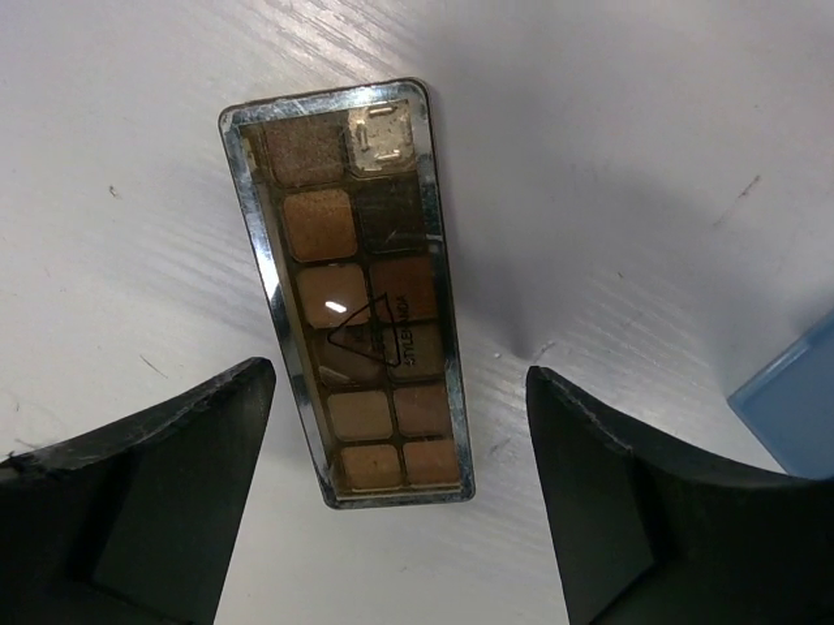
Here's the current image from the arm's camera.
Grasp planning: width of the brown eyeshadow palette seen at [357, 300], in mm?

Approximately 52 mm.

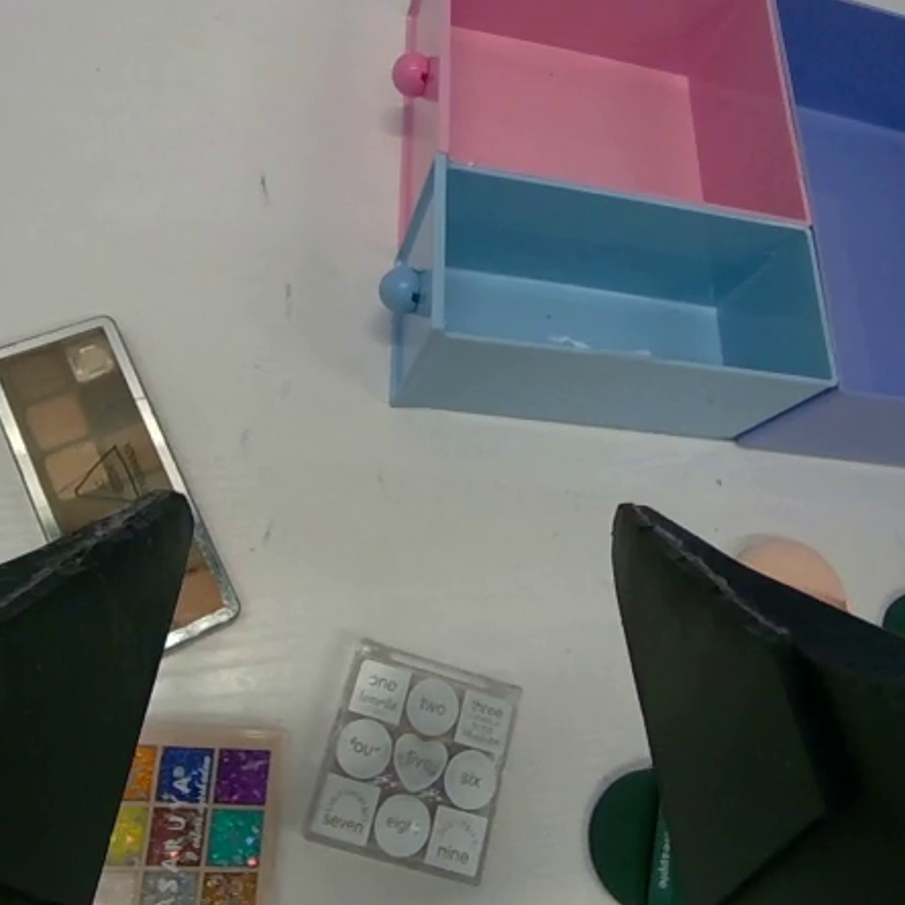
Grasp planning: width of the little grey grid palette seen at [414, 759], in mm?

Approximately 65 mm.

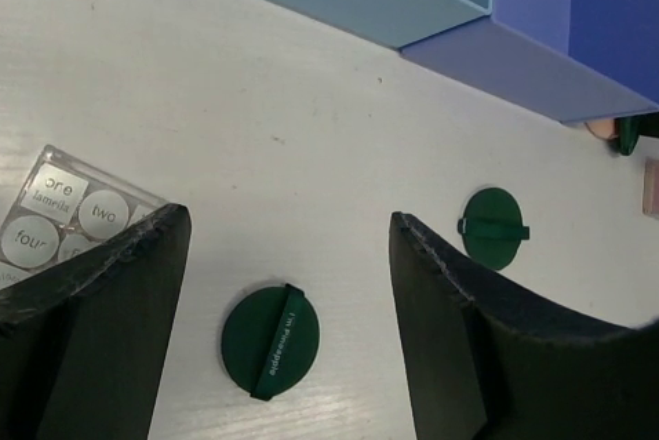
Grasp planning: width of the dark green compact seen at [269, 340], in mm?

Approximately 52 mm.

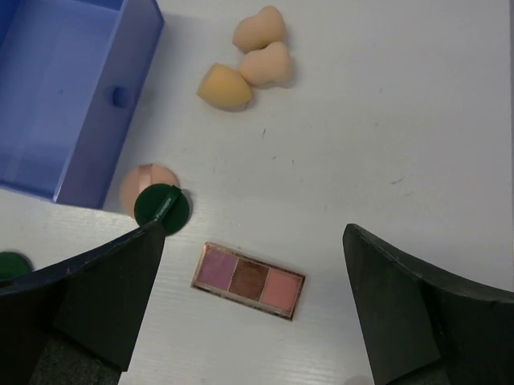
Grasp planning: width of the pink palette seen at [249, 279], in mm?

Approximately 45 mm.

